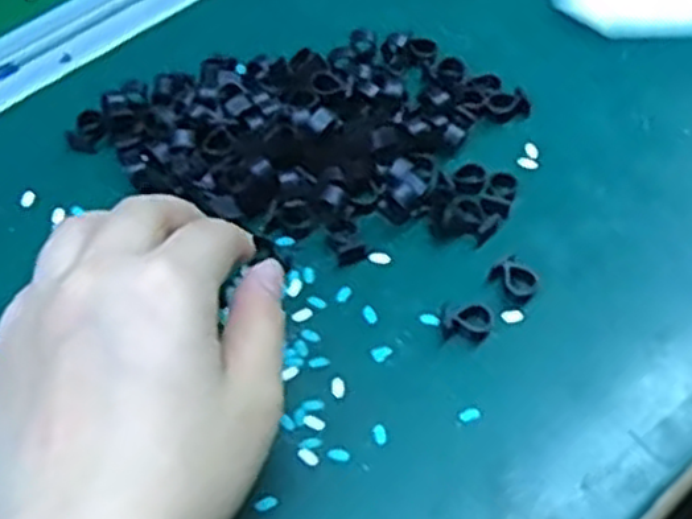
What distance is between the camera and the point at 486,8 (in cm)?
44.2

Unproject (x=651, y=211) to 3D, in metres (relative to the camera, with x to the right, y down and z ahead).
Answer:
(0.121, -0.019, 0.378)

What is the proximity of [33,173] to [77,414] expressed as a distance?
0.169 meters

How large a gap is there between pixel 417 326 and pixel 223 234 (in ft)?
0.287

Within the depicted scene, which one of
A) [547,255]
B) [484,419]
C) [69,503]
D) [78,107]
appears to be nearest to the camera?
[69,503]

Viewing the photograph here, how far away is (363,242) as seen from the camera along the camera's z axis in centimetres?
36.4

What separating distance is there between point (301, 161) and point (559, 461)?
148 millimetres

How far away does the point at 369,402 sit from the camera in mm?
326

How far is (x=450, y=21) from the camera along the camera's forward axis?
0.438 metres

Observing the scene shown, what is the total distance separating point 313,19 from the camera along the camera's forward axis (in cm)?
44.4

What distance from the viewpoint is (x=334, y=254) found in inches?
14.21

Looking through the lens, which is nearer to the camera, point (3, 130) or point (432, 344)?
point (432, 344)

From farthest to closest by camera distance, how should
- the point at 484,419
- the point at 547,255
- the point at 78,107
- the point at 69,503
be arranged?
the point at 78,107 > the point at 547,255 > the point at 484,419 > the point at 69,503

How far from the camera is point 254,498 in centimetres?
30.5

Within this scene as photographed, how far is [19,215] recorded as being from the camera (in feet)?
1.217

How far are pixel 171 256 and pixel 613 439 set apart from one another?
161 millimetres

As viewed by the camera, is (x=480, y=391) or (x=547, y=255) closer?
(x=480, y=391)

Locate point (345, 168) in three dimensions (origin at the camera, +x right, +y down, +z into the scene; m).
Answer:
(0.000, -0.036, 0.371)

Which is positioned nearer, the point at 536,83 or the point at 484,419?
the point at 484,419

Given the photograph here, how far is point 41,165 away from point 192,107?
2.65 inches

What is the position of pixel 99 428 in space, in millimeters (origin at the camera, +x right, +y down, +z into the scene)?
(-63, 43, 241)

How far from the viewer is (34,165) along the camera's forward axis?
0.386 meters

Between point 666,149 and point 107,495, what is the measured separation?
273 mm
